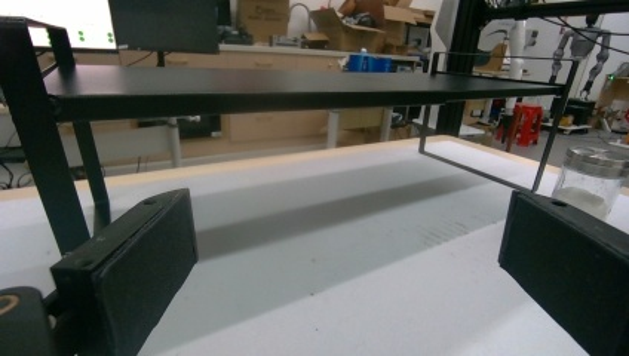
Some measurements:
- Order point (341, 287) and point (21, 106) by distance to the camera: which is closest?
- Point (21, 106)
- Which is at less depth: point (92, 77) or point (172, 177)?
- Point (92, 77)
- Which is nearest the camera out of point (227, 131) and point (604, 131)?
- Point (227, 131)
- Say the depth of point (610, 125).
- Approx. 137.4 inches
